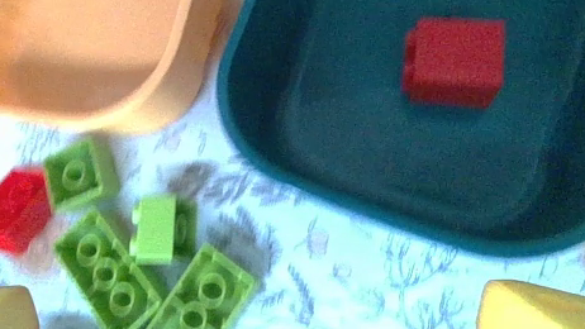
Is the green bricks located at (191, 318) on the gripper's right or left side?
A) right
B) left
B)
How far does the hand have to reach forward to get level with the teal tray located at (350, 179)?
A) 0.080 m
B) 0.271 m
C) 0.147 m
C)
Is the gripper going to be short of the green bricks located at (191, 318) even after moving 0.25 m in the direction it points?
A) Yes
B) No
B)
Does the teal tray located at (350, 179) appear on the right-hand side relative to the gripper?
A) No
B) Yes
B)
